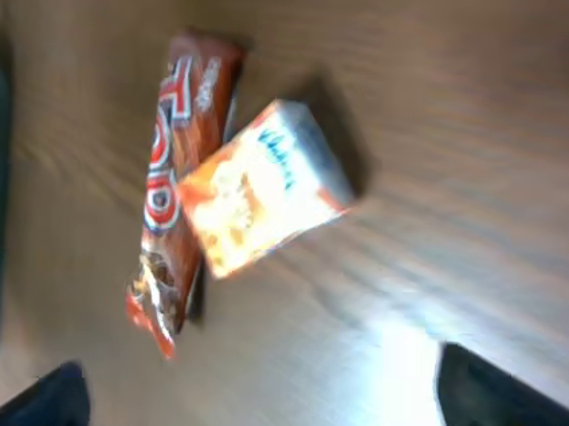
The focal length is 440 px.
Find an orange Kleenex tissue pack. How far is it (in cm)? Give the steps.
Position in the image: (267, 190)
Edge pixels: (233, 140), (287, 240)
Apparent span = √((287 - 233)² + (240 - 140)²) = 114 px
Real span ≈ 4.9 cm
Depth = focal length × real span / apparent span = 440 × 4.9 / 114 = 18.9 cm
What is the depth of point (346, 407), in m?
0.21
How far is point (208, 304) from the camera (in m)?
0.26
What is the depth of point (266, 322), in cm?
23.2
